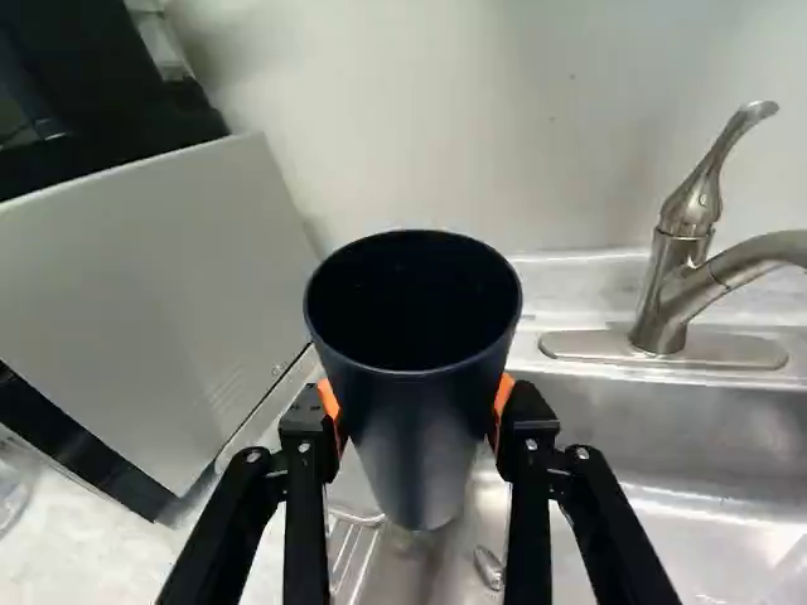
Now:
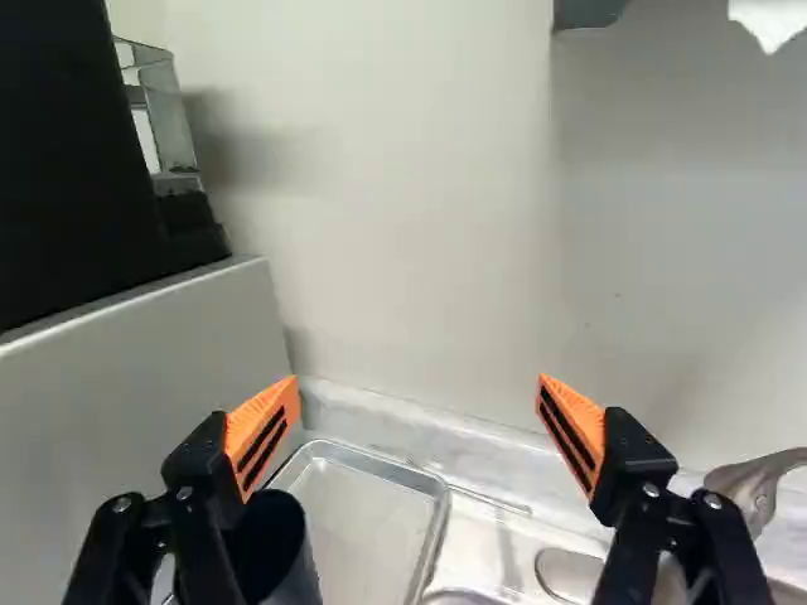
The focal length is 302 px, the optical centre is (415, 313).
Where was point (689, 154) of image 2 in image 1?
out of view
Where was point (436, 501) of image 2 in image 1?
hidden
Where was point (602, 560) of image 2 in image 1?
[596, 331]
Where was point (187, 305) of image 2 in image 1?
[209, 164]
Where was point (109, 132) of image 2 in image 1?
[114, 22]
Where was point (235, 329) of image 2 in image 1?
[253, 193]
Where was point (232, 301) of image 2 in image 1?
[244, 167]
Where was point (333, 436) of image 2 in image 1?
hidden
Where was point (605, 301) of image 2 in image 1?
[563, 87]
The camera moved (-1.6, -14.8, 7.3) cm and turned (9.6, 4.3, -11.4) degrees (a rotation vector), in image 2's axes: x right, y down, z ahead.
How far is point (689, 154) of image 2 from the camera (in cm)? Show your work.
In image 1: out of view, so can't triangulate
Depth ≈ 24.4 cm
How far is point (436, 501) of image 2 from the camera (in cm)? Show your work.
In image 1: hidden, so can't triangulate
Depth ≈ 40.5 cm
